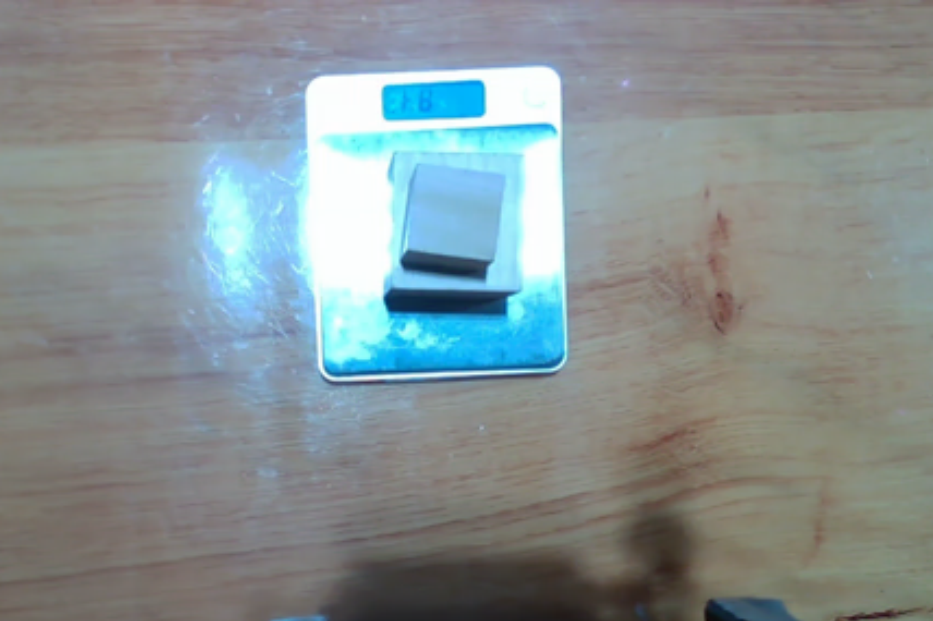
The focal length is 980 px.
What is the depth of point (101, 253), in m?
0.425
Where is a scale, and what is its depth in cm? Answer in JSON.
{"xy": [380, 116], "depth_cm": 41.2}
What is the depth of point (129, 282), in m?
0.425
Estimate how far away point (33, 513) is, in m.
0.427
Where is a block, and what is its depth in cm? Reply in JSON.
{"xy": [452, 195], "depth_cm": 33.1}
